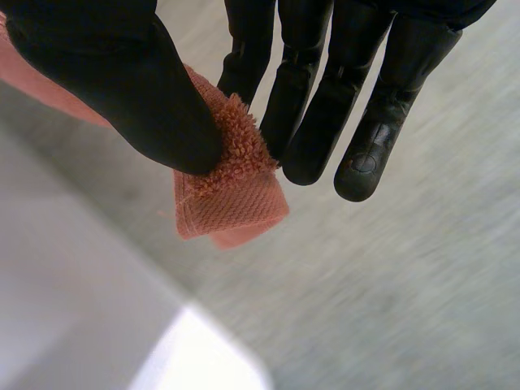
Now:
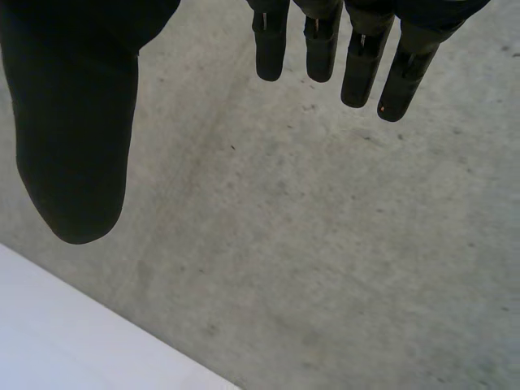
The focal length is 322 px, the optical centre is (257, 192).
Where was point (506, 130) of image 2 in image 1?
[483, 87]
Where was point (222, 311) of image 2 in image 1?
[130, 189]
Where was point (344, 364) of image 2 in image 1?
[240, 274]
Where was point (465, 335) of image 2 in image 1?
[366, 277]
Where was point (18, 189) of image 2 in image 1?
out of view
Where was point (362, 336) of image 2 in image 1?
[267, 253]
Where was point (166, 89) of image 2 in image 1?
out of view
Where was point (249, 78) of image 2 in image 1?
out of view
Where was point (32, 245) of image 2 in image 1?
out of view
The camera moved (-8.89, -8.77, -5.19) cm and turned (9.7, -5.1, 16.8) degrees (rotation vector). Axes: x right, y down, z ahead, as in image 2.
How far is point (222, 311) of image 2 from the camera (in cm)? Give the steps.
Same point in image 1: (130, 189)
Lens distortion: small
Without the rotation = (130, 189) rotated by (-9.7, 5.1, -16.8) degrees = (172, 275)
Parallax in x = 172 - 222 = -50 px
Pixels from centre = 172 - 257 = -85 px
Depth = (focal length · move right - pixels from centre · move ahead) / parallax = (322 · (-8.89) - (-85) · (-5.19)) / (-50) = (-2862.58 - 441.15) / (-50) = -3303.73 / (-50) = 66.1 cm
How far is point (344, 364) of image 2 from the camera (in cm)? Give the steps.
Same point in image 1: (240, 274)
Lens distortion: small
Without the rotation = (240, 274) rotated by (-9.7, 5.1, -16.8) degrees = (302, 332)
Parallax in x = 302 - 344 = -42 px
Pixels from centre = 302 - 257 = 45 px
Depth = (focal length · move right - pixels from centre · move ahead) / parallax = (322 · (-8.89) - 45 · (-5.19)) / (-42) = (-2862.58 - (-233.55)) / (-42) = -2629.03 / (-42) = 62.6 cm
